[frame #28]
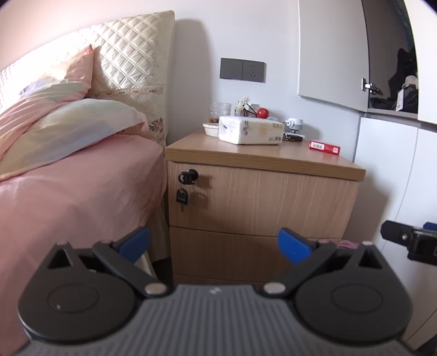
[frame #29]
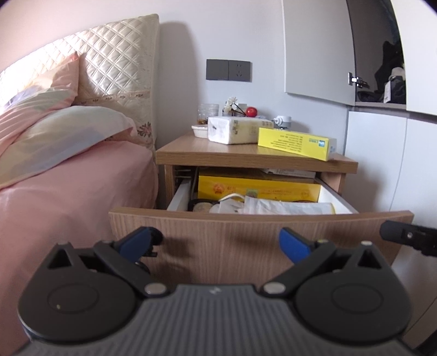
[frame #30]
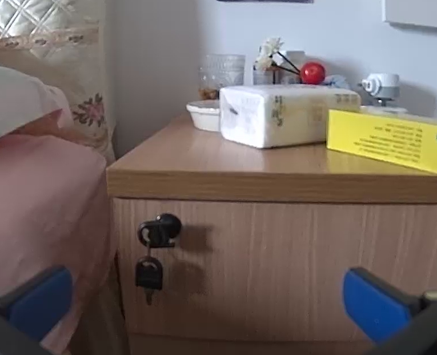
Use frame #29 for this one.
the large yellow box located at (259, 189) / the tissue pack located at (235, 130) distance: 134 mm
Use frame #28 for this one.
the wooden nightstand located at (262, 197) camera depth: 380 mm
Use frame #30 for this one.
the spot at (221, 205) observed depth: 355 mm
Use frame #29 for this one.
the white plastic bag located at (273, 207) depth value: 376 mm
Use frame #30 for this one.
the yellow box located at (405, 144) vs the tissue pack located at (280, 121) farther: the tissue pack
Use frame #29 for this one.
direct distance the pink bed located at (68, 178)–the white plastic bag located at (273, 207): 380 mm
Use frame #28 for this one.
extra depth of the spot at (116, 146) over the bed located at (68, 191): 199 mm
